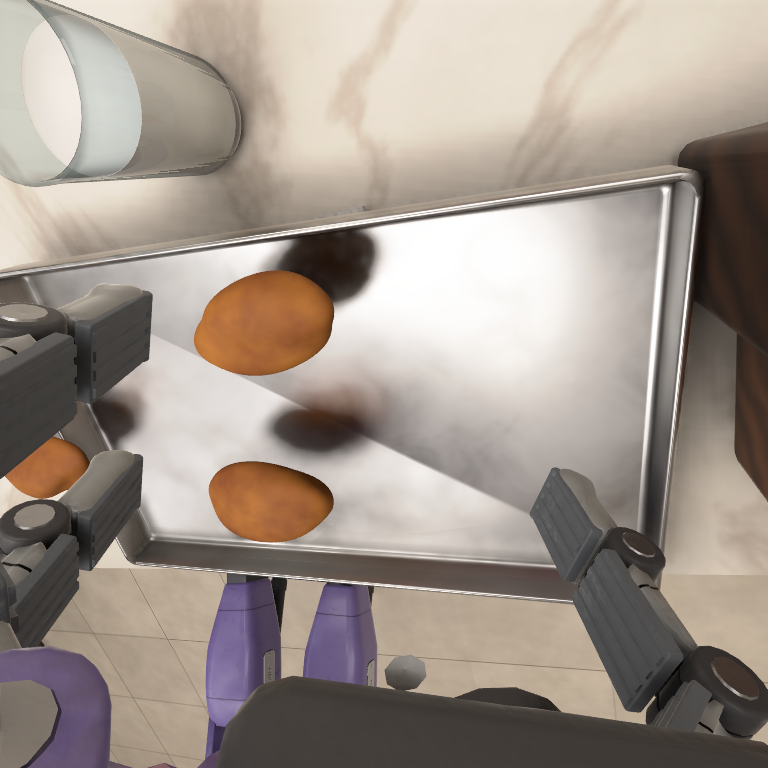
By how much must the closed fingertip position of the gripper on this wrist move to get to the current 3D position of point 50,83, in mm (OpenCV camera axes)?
(-147, -162, 70)

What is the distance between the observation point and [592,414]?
0.984 ft

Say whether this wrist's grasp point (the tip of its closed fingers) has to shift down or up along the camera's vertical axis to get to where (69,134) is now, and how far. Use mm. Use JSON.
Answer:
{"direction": "up", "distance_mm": 143}

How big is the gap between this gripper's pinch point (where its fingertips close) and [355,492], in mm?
237

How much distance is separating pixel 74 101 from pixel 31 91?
0.024 meters

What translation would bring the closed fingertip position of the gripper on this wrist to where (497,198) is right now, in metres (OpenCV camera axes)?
(0.065, -0.112, 0.078)

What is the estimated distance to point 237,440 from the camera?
385 millimetres

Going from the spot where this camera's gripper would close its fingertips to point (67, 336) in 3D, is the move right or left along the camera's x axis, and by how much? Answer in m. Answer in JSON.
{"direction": "left", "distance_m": 0.054}

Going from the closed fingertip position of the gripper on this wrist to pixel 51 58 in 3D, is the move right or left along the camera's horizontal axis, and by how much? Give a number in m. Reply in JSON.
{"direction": "left", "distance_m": 0.143}

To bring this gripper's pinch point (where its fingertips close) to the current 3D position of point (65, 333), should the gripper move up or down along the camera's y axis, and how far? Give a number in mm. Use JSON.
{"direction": "up", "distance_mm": 32}

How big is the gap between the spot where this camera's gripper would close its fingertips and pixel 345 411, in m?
0.194

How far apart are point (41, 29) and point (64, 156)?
52 millimetres

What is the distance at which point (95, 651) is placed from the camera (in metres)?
2.166

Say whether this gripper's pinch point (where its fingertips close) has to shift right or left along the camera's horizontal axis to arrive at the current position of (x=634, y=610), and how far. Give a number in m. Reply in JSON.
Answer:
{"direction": "right", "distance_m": 0.067}

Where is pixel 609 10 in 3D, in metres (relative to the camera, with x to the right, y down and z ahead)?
(0.110, -0.183, 0.232)

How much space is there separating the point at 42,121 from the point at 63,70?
28 mm

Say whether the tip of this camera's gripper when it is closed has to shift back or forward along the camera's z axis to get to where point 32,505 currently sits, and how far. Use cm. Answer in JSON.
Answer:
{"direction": "back", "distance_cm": 3.2}

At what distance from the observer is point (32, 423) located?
0.288ft

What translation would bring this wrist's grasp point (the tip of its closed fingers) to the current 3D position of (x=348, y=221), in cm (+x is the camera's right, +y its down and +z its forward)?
(-0.9, -10.8, 10.0)

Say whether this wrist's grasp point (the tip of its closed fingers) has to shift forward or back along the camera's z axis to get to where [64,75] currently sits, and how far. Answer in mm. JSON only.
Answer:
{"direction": "forward", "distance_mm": 67}
